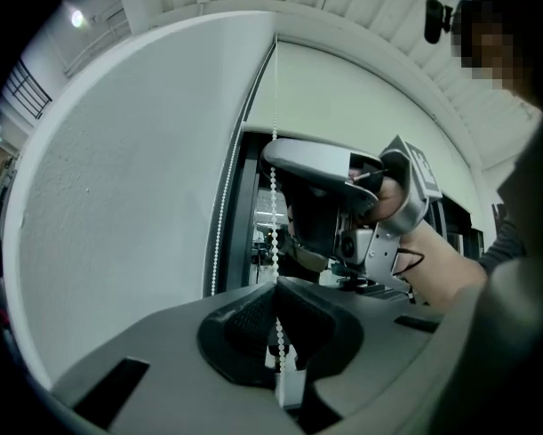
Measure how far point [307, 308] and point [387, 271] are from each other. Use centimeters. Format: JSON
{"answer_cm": 8.6}
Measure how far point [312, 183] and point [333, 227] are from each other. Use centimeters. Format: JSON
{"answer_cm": 5.3}
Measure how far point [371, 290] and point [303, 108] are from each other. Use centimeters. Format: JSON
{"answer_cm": 58.2}
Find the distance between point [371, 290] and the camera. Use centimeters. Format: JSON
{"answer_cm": 34.1}
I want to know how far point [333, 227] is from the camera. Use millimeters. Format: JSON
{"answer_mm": 132}
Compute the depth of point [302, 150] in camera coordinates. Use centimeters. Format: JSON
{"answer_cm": 10.3}
